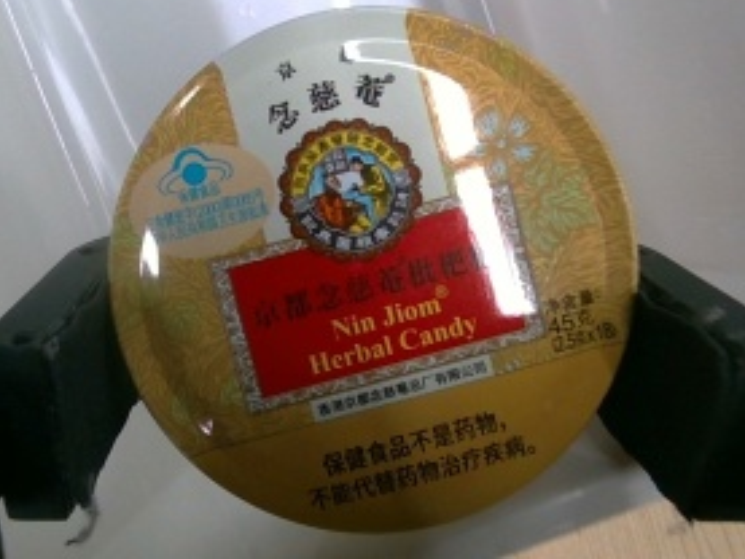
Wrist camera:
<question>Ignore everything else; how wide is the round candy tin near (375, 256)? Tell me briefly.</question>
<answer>6.4cm or so.</answer>
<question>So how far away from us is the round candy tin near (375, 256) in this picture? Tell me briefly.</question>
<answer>Maybe 7.1cm.</answer>
